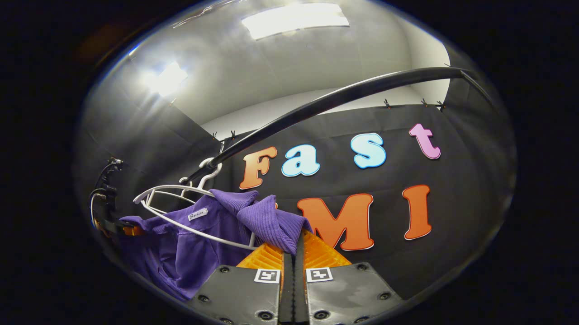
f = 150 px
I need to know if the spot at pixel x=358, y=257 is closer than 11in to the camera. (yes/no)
No.
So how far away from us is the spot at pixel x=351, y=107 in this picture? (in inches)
Roughly 63.5in.
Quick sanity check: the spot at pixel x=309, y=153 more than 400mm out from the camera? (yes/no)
Yes.
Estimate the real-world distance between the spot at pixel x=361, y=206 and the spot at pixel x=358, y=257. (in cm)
Roughly 27.2cm.
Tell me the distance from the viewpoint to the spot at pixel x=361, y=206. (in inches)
Roughly 23.1in.
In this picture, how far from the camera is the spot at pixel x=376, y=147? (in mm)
Roughly 710mm.
